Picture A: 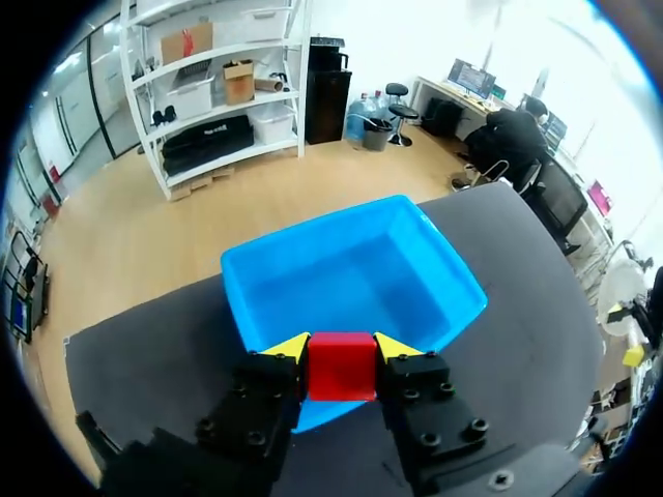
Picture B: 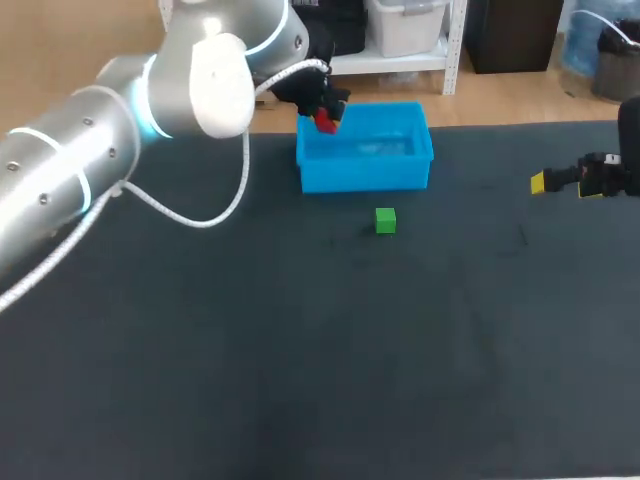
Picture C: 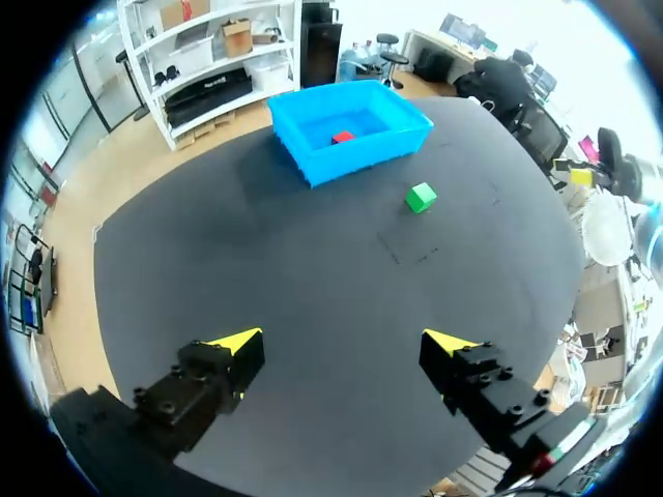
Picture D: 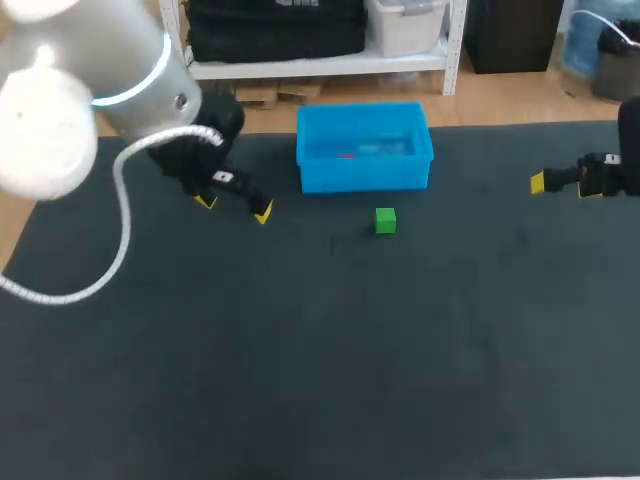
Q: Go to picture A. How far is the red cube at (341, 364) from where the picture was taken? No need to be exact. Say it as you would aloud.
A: ten centimetres
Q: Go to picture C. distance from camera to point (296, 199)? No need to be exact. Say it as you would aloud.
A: twenty-nine centimetres
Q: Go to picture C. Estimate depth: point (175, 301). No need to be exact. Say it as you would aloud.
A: twenty-two centimetres
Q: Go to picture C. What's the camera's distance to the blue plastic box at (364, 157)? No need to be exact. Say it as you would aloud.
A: thirty centimetres
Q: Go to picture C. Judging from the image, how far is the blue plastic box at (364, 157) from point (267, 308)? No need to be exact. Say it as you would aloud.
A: twenty-four centimetres
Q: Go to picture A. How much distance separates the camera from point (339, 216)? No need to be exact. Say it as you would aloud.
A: twenty-two centimetres
